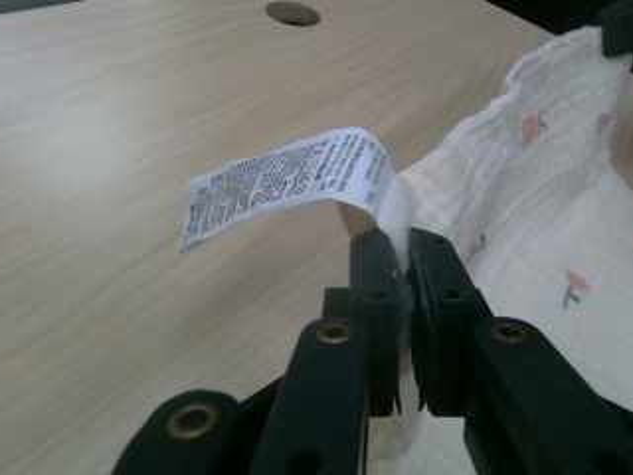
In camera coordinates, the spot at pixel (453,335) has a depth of 2.9 inches.
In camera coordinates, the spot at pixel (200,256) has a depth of 8.0 inches.
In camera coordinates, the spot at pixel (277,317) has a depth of 7.4 inches.
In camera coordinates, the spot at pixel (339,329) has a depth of 2.9 inches.
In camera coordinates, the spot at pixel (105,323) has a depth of 7.0 inches.
